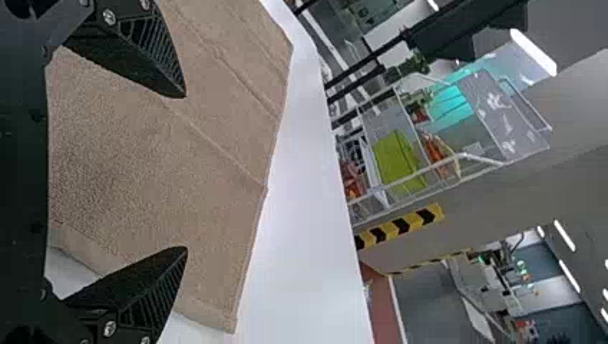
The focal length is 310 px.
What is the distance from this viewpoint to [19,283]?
95mm

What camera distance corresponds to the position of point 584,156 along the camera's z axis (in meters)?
1.83

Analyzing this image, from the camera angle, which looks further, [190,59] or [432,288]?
[432,288]

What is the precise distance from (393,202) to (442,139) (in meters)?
0.67

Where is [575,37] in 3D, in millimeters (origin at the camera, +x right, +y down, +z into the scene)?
(3497, -1740, 4048)

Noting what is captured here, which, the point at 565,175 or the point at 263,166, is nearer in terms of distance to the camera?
the point at 263,166

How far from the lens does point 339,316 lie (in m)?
0.47

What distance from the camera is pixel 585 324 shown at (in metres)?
9.85

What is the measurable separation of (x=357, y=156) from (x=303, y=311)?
87.19 inches

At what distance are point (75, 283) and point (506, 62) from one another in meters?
3.12

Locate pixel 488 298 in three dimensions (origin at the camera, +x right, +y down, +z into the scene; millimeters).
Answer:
(4076, 2912, 7006)

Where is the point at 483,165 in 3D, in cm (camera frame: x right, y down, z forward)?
(114.0, -3.4, 201.3)

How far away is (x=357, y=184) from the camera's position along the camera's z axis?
1.95 meters

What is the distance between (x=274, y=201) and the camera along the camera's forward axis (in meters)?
0.47

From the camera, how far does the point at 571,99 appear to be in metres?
2.00

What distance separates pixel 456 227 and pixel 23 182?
101.79 inches

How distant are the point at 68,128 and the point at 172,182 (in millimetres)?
97

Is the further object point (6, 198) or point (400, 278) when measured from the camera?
point (400, 278)

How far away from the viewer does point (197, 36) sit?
18.94 inches

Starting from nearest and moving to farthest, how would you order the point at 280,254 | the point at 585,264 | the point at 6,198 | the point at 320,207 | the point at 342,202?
1. the point at 6,198
2. the point at 280,254
3. the point at 320,207
4. the point at 342,202
5. the point at 585,264

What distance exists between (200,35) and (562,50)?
5560 mm

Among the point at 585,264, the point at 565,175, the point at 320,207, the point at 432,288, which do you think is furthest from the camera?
the point at 585,264

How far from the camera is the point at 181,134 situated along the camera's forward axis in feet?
1.15
